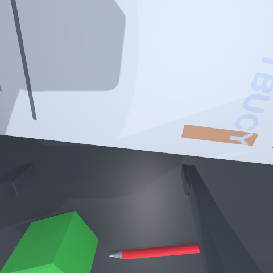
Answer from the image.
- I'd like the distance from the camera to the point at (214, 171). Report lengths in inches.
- The camera is separated from the point at (214, 171) by 5.0 in.
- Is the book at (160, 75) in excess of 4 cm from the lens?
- Yes
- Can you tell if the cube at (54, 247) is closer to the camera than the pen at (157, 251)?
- Yes
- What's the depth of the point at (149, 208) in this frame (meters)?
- The point at (149, 208) has a depth from the camera of 0.147 m.
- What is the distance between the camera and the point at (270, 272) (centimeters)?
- Measured from the camera, the point at (270, 272) is 35.5 cm away.
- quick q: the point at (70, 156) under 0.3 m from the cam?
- Yes
